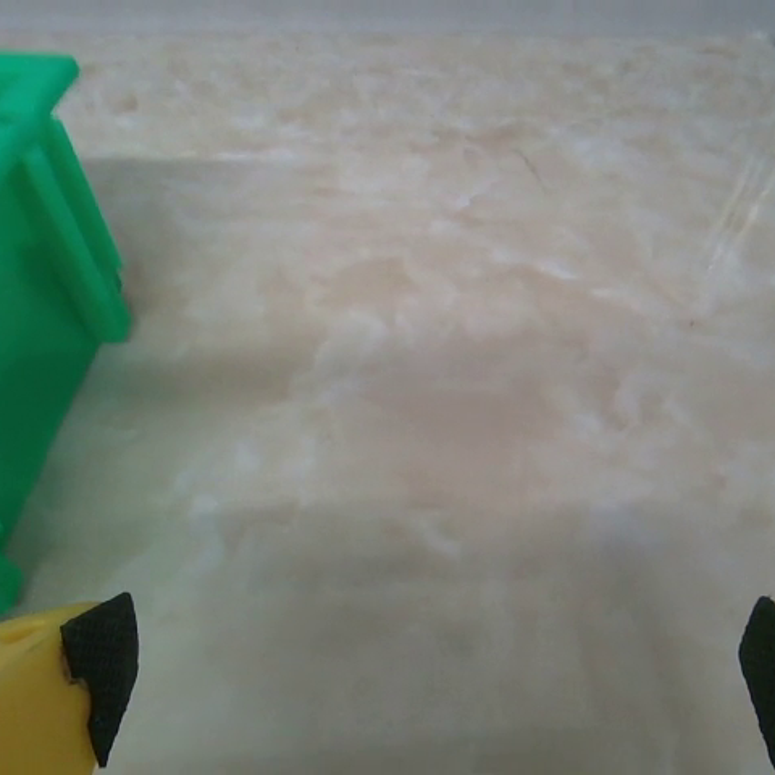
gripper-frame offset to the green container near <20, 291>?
0.107 m left, 0.026 m up and 0.089 m forward
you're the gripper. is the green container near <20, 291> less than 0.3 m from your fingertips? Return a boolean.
True
